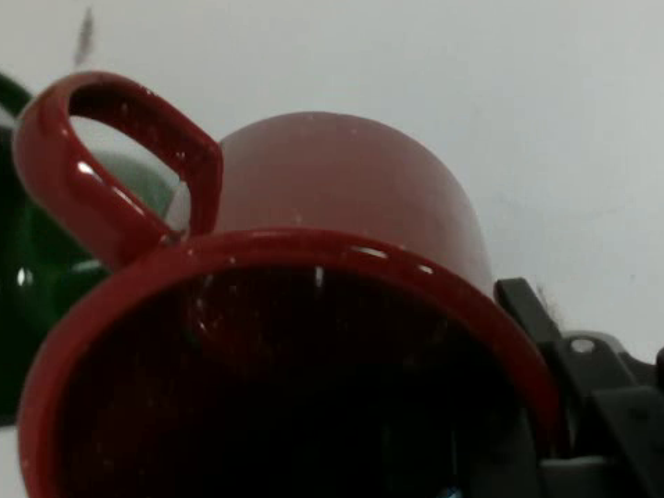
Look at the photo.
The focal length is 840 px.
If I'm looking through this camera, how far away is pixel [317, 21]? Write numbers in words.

Thirty centimetres

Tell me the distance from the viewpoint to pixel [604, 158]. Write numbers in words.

Twenty-nine centimetres

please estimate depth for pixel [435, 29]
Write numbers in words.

Twenty-nine centimetres

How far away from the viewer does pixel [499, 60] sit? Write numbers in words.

Twenty-nine centimetres

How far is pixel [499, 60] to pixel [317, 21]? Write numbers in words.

Seven centimetres

